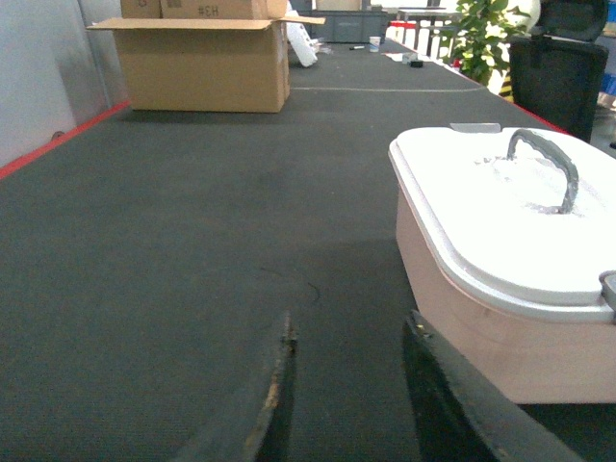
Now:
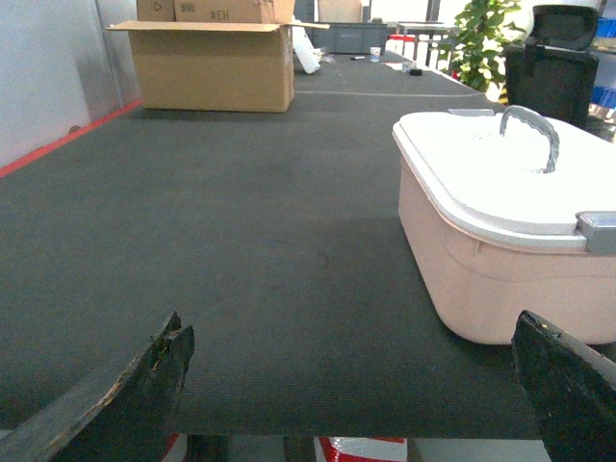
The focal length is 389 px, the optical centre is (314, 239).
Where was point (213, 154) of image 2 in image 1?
[201, 163]
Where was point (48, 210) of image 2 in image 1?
[22, 233]
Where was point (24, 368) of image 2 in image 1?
out of view
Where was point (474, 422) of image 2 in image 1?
out of view
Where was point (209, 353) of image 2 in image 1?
[184, 415]
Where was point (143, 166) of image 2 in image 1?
[127, 179]
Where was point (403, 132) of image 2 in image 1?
[401, 156]
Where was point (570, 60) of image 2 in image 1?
[579, 51]
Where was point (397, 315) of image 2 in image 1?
[392, 363]
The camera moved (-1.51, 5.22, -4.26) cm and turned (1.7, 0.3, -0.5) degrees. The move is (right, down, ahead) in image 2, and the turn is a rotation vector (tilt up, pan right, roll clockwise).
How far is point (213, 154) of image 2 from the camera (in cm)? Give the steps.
Same point in image 1: (201, 163)
Lens distortion: small
Corrected for the turn = (201, 163) rotated by (-1.7, -0.3, 0.5) degrees = (200, 174)
Shift in y = 174 - 154 = 20 px
Pixels from centre = 174 - 239 = -65 px
Depth = (focal length · move down - pixels from centre · move ahead) / shift = (389 · 5.22 - (-65) · (-4.26)) / 20 = (2030.58 - 276.9) / 20 = 1753.68 / 20 = 87.7 cm
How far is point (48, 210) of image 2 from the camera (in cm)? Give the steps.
Same point in image 1: (22, 233)
Lens distortion: small
Corrected for the turn = (22, 233) rotated by (-1.7, -0.3, 0.5) degrees = (19, 242)
Shift in y = 242 - 210 = 32 px
Pixels from centre = 242 - 239 = 3 px
Depth = (focal length · move down - pixels from centre · move ahead) / shift = (389 · 5.22 - 3 · (-4.26)) / 32 = (2030.58 - (-12.78)) / 32 = 2043.36 / 32 = 63.9 cm
